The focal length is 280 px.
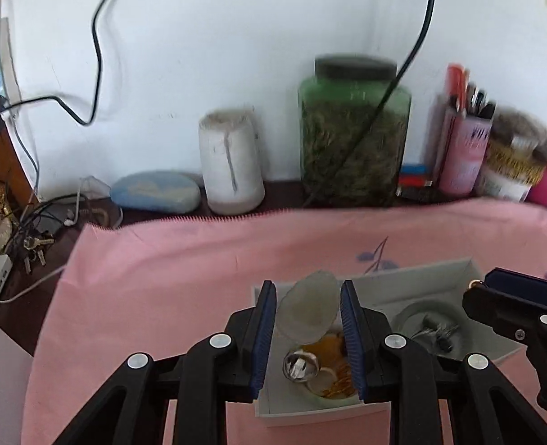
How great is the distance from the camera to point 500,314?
0.086 m

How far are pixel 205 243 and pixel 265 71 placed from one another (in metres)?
0.206

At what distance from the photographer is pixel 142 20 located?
0.243m

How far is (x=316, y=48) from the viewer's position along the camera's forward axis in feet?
0.885

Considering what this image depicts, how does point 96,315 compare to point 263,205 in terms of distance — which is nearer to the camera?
point 96,315

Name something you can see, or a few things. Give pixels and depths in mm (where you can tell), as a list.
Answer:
- white box (437, 270): 196 mm
- green glass jar (350, 134)
- green bangle (415, 311)
- white roll (230, 163): 297 mm
- silver ring (301, 364)
- pale green oval stone (308, 307): 125 mm

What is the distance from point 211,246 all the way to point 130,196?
18.1 cm

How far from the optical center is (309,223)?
0.858 ft

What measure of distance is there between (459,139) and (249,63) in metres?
0.271

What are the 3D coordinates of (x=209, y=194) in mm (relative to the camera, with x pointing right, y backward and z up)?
(-80, -334, 34)

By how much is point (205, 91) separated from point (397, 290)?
0.304m

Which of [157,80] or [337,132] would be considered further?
[157,80]

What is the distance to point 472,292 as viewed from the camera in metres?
0.106

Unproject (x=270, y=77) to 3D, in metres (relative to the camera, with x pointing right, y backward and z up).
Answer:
(-0.007, -0.297, 0.170)

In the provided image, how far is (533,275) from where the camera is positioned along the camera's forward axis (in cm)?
20.5

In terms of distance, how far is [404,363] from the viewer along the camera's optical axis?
6.5 centimetres

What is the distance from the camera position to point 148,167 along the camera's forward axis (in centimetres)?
38.1

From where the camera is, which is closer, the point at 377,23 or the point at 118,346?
the point at 118,346
